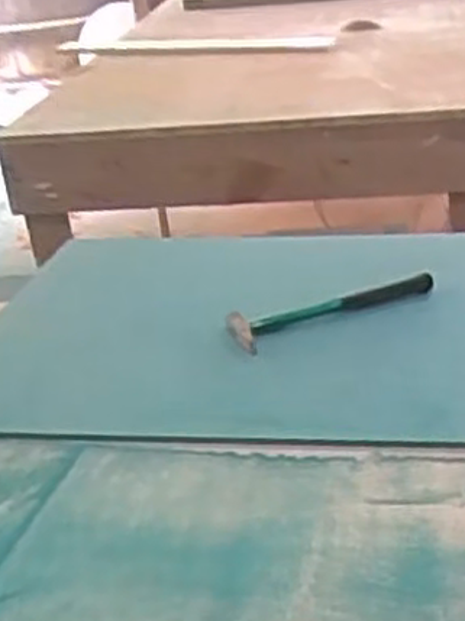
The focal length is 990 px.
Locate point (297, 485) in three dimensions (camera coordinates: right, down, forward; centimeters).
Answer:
(6.4, 17.1, 96.0)

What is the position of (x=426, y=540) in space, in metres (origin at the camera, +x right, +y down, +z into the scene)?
(0.171, 0.203, 0.857)

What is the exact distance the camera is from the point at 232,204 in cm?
216.3

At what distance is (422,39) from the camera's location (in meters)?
2.495

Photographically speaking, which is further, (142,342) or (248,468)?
(142,342)

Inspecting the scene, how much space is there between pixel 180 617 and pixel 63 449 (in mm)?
296

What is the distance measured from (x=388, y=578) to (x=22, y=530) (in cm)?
35.3

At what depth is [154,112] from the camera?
2180 mm

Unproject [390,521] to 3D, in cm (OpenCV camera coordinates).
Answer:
(14.3, 19.2, 88.6)

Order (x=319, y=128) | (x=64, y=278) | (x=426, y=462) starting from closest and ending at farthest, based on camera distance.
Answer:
(x=426, y=462) → (x=64, y=278) → (x=319, y=128)

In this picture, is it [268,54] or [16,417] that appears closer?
[16,417]

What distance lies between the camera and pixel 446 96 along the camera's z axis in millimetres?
2046

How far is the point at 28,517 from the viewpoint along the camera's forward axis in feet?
3.207

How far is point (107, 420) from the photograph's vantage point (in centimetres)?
108.1

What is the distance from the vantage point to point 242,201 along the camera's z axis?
2.155 metres

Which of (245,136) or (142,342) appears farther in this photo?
(245,136)

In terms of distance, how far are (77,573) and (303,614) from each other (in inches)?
8.51

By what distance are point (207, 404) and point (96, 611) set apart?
0.307 m

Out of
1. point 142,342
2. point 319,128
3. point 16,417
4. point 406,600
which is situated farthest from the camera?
point 319,128

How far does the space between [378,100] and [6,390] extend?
124.3cm

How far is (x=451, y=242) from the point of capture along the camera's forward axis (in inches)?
54.33

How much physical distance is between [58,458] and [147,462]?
0.096m

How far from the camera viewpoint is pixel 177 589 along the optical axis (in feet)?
2.801
